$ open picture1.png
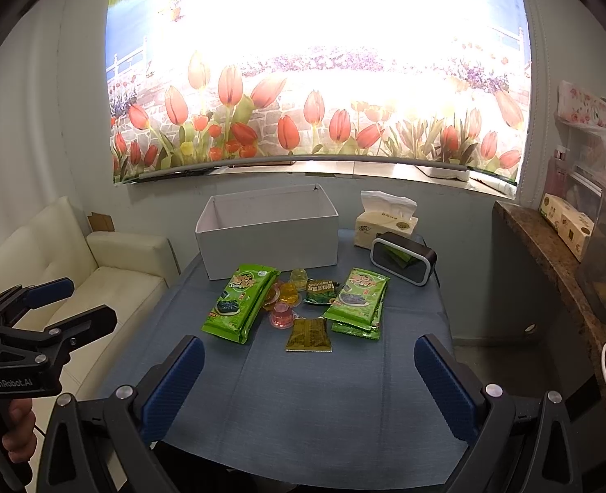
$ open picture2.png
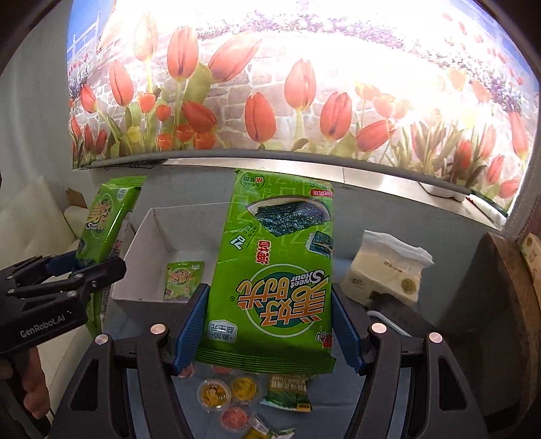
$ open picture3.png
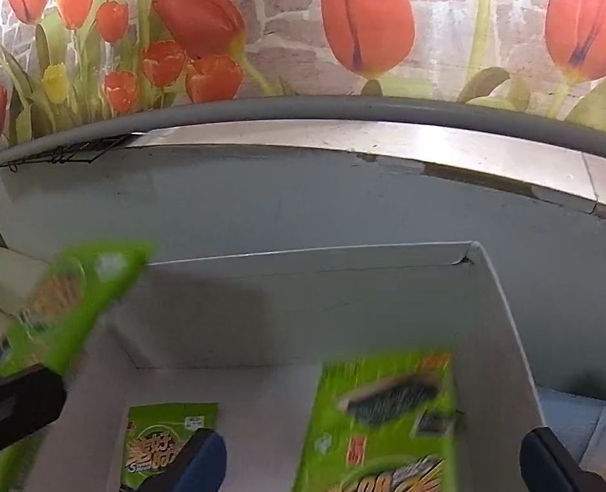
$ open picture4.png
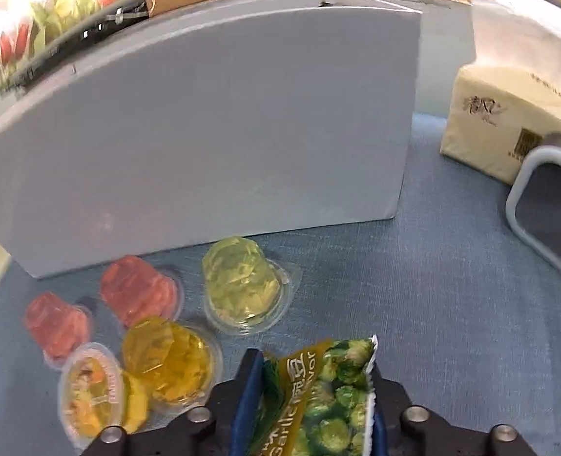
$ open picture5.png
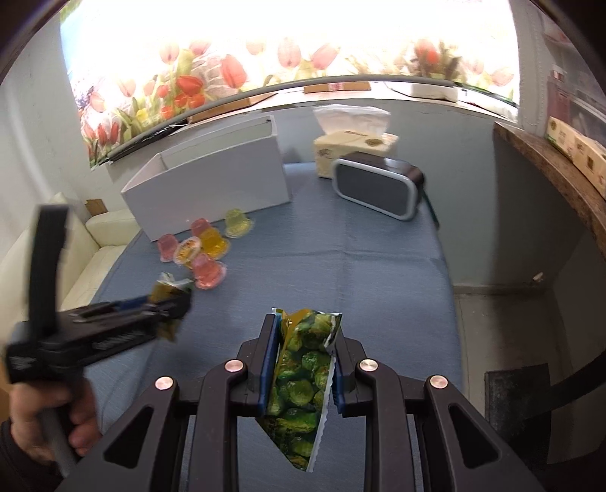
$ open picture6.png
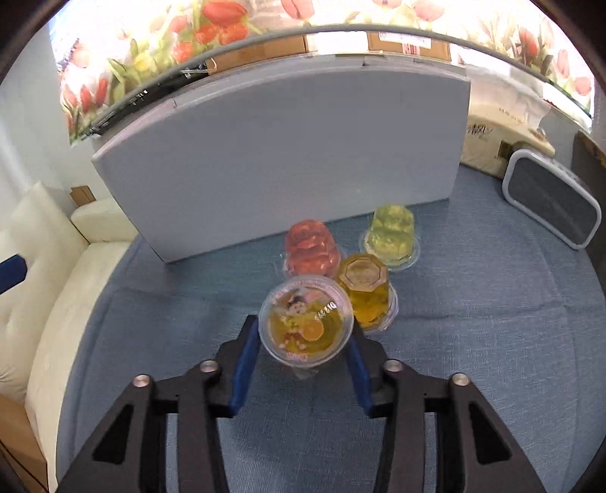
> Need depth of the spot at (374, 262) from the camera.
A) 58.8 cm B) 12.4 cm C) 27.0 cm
B
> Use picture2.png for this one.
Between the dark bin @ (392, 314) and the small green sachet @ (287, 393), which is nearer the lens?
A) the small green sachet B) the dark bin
A
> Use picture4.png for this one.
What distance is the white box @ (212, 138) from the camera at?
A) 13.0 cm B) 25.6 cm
A
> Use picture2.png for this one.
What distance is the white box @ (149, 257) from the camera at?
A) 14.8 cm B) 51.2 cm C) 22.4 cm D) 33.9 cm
D
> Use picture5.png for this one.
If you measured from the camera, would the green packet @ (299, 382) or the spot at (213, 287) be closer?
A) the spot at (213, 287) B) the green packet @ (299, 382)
B
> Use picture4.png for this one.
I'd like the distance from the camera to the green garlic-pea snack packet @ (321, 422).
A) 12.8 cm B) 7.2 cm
B
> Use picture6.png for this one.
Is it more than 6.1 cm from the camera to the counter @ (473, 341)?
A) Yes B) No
A
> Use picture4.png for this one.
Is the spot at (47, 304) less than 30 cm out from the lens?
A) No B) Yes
B
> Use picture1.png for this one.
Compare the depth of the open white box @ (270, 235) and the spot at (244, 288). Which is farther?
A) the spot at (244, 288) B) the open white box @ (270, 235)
B
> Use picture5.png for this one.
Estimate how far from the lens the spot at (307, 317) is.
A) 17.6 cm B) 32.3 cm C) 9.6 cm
C
